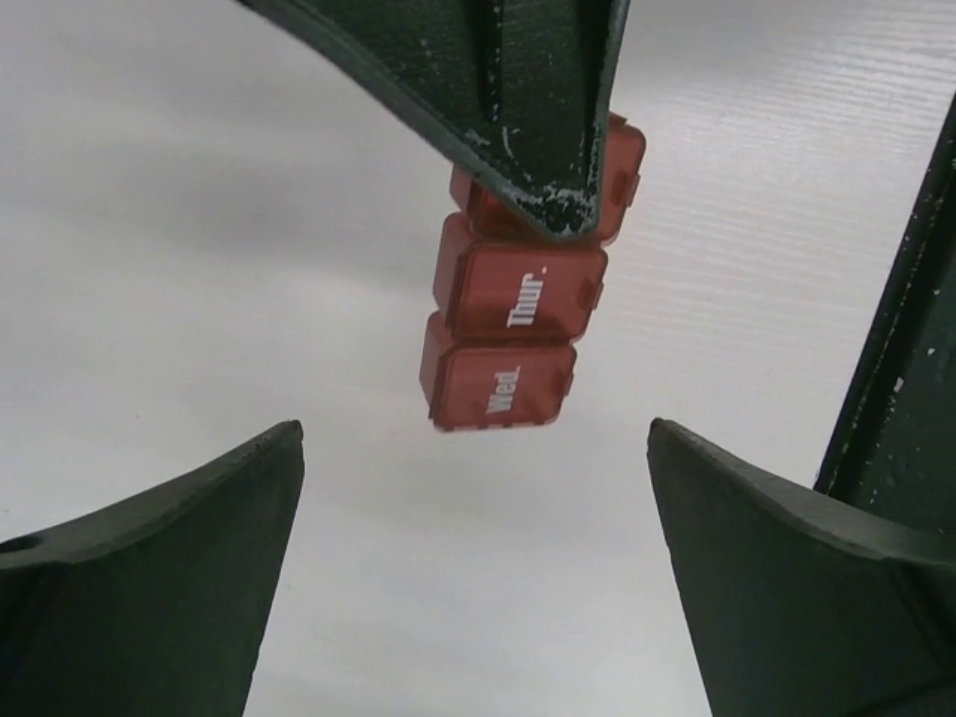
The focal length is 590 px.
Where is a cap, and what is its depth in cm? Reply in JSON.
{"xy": [480, 384], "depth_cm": 15.6}
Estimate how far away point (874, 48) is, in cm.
25.7
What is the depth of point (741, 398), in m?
0.305
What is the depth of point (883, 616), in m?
0.061
